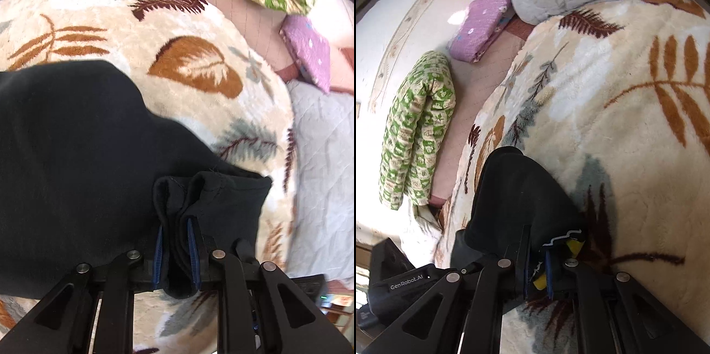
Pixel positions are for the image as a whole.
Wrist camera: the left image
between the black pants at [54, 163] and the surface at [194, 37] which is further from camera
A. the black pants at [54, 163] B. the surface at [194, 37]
B

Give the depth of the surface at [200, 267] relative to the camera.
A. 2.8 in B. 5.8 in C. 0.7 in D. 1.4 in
A

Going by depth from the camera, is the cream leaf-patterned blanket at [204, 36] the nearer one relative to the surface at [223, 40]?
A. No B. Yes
B

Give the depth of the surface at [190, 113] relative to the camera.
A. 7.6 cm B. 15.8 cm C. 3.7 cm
B

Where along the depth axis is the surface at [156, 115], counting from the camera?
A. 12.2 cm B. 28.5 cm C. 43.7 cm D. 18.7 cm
A

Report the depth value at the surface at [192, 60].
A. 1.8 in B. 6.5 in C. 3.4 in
B

